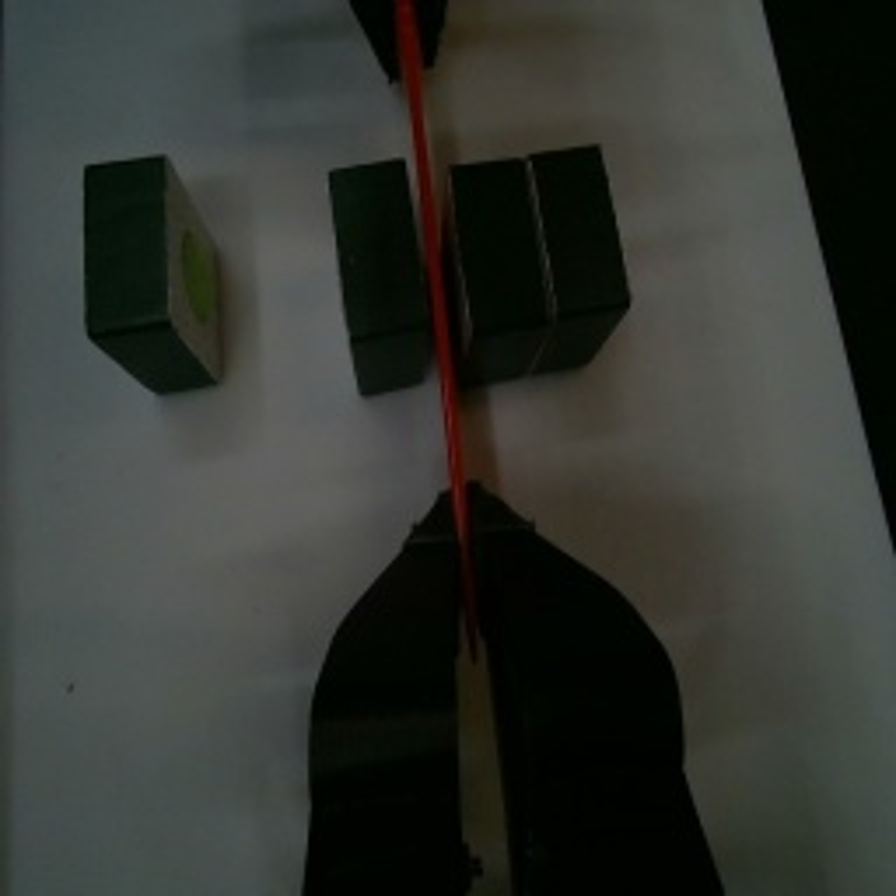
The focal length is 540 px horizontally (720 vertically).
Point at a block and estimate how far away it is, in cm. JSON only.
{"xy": [152, 271], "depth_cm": 11.7}
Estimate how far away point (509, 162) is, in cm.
12.2
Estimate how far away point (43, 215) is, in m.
0.153
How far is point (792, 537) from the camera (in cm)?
14.5
